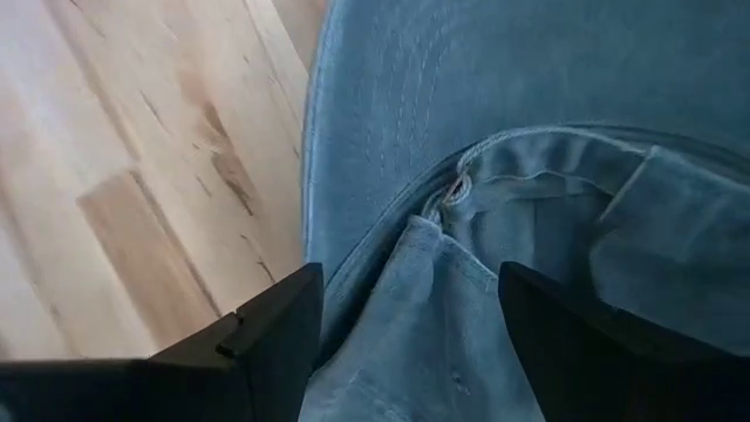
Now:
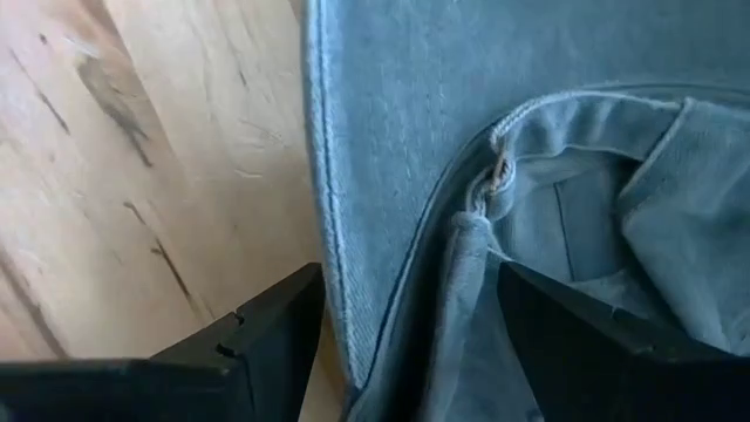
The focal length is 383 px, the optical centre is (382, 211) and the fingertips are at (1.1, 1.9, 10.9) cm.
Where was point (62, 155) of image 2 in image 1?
[208, 209]
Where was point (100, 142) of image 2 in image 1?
[226, 201]
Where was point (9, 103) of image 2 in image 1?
[184, 183]
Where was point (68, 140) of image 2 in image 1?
[211, 201]
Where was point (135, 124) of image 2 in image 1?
[243, 191]
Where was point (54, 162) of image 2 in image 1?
[205, 213]
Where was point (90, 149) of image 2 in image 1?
[222, 205]
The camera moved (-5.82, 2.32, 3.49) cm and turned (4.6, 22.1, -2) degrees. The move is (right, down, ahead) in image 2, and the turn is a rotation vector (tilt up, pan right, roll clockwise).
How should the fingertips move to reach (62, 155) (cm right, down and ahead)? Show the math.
In image 1: (208, 209)
Lens distortion: small
With the camera's turn undone = (208, 209) rotated by (-4.6, -22.1, 2) degrees = (-23, 233)
Parallax in x = -23 - 62 = -85 px
Pixels from centre = -23 - 382 = -405 px
Depth = (focal length * move right - pixels from centre * move ahead) / parallax = (383 * (-5.82) - (-405) * 3.49) / (-85) = (-2229.06 - (-1413.45)) / (-85) = -815.61 / (-85) = 9.6 cm
Right of the camera = (x - centre x) * depth / focal length = (62 - 382) * 9.6 / 383 = -8.0 cm
Down from the camera = (y - centre y) * depth / focal length = (155 - 211) * 9.6 / 383 = -1.4 cm
From the fingertips = (right, down, depth) - fingertips = (-8.0, -1.4, 9.6) - (1.1, 1.9, 10.9) = (-9.1, -3.3, -1.3) cm
Would the fingertips close on that exact spot? no
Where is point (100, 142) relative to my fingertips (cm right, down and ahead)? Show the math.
In image 1: (226, 201)
Lens distortion: small
With the camera's turn undone = (226, 201) rotated by (-4.6, -22.1, 2) degrees = (9, 224)
Parallax in x = 9 - 100 = -91 px
Pixels from centre = 9 - 382 = -373 px
Depth = (focal length * move right - pixels from centre * move ahead) / parallax = (383 * (-5.82) - (-373) * 3.49) / (-91) = (-2229.06 - (-1301.77)) / (-91) = -927.29 / (-91) = 10.2 cm
Right of the camera = (x - centre x) * depth / focal length = (100 - 382) * 10.2 / 383 = -7.5 cm
Down from the camera = (y - centre y) * depth / focal length = (142 - 211) * 10.2 / 383 = -1.8 cm
From the fingertips = (right, down, depth) - fingertips = (-7.5, -1.8, 10.2) - (1.1, 1.9, 10.9) = (-8.6, -3.7, -0.7) cm
Would the fingertips close on that exact spot? no
